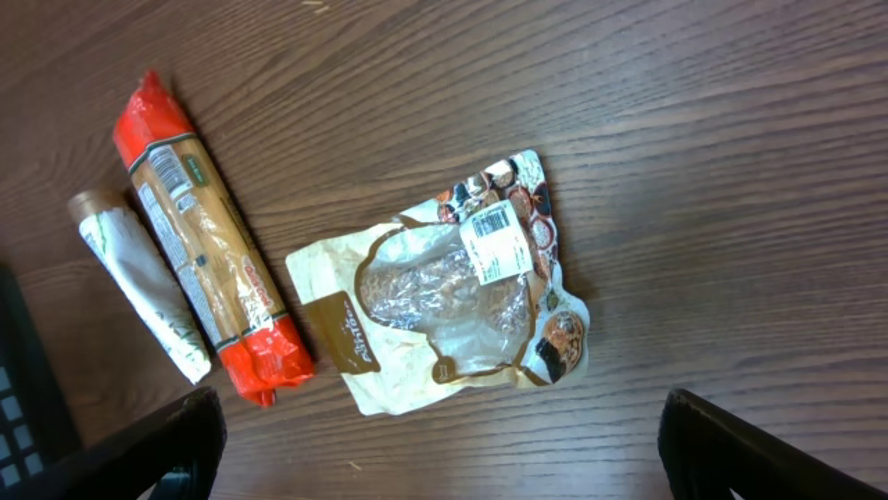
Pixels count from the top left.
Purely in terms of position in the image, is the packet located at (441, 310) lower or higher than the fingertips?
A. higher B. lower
A. higher
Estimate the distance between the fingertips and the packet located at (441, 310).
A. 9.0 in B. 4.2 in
A. 9.0 in
